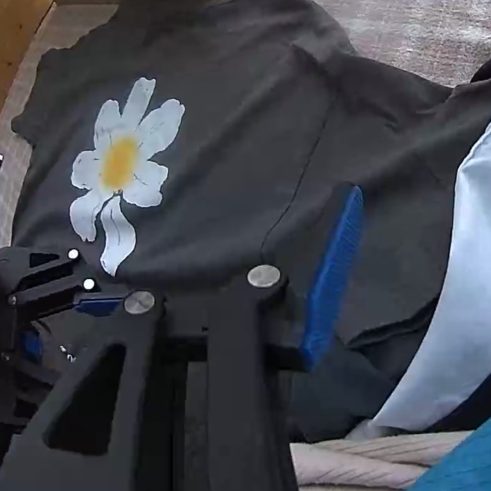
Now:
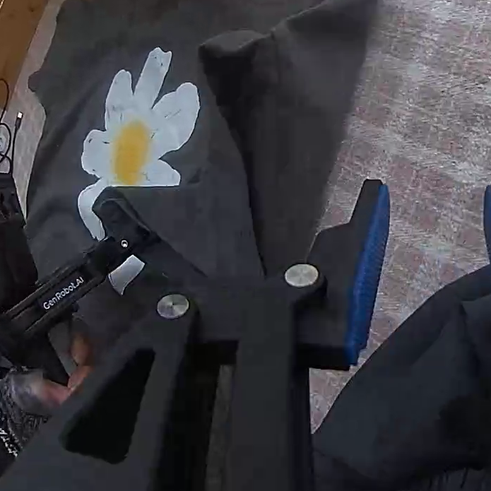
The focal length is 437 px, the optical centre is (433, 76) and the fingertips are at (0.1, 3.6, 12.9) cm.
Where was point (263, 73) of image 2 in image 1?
[230, 84]
